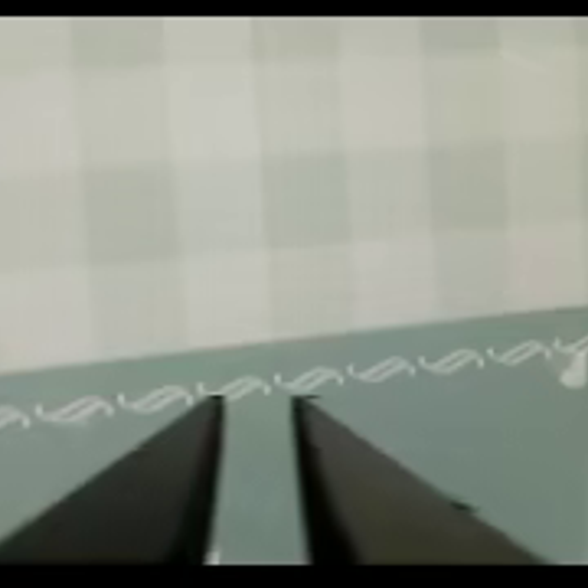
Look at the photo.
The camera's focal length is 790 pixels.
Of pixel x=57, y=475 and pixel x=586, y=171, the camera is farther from pixel x=586, y=171.
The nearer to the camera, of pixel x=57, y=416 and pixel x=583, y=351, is pixel x=57, y=416.
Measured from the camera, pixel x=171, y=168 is 0.34 meters away.
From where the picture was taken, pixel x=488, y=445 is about 0.38 meters away.
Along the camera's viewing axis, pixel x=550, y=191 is 0.38 meters out.
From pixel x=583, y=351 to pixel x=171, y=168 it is 0.22 meters.
